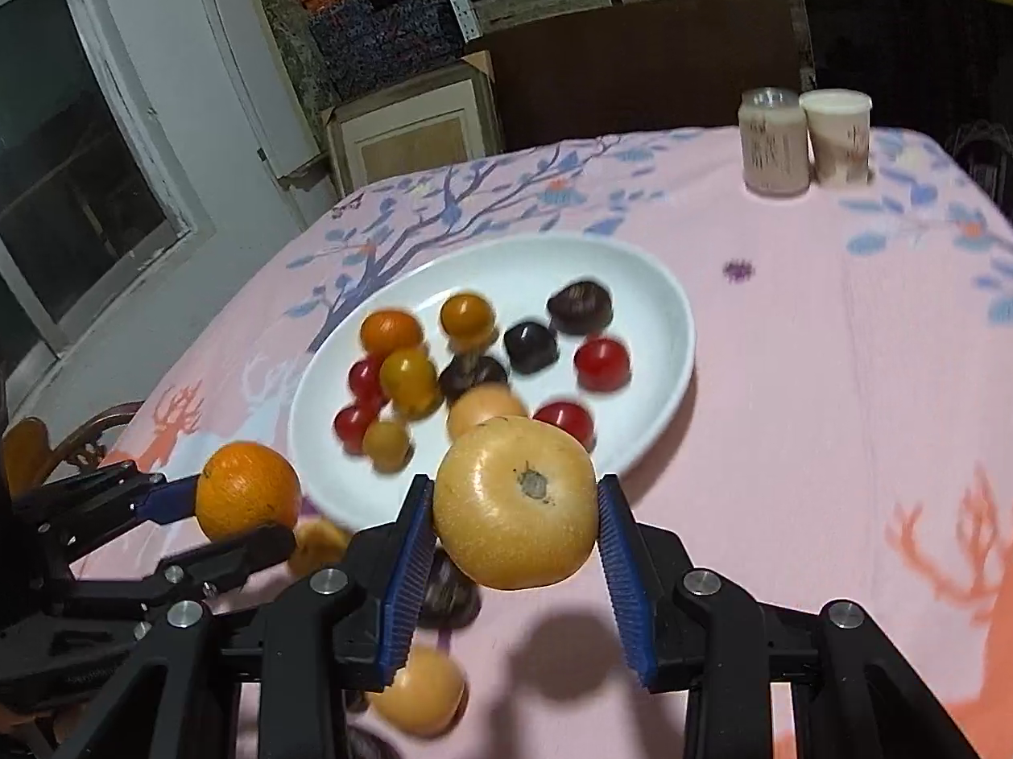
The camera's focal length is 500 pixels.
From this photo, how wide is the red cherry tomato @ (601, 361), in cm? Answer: 3.1 cm
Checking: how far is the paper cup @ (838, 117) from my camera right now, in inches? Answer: 12.8 in
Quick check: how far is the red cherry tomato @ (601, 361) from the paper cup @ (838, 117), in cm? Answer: 32.2 cm
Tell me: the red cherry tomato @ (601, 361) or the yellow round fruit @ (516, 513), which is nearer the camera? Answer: the yellow round fruit
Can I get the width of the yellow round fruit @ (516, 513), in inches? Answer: 1.5 in
